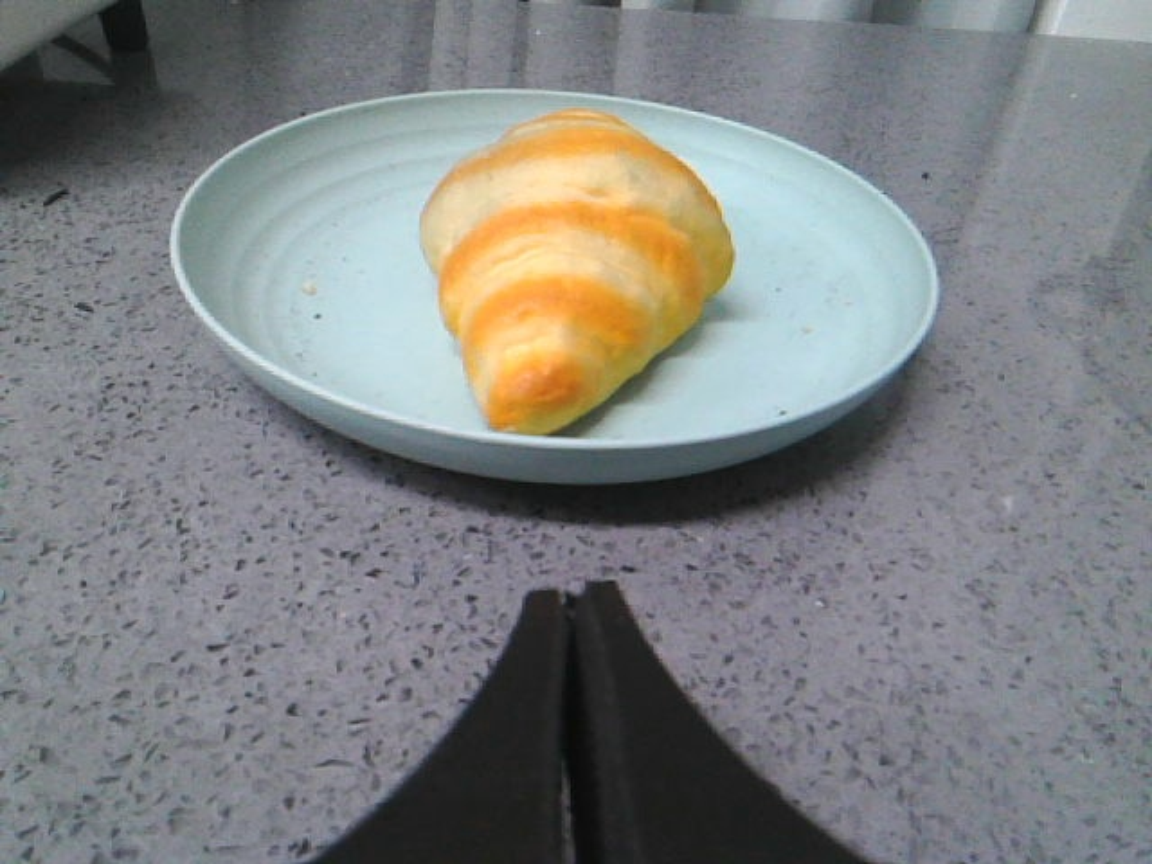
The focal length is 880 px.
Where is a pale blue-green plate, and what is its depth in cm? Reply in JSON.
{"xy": [270, 270], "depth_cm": 25.1}
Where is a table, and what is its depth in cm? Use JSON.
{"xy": [1010, 593], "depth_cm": 18.4}
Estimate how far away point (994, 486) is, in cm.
21.0
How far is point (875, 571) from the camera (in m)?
0.186
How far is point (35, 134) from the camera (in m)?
0.332
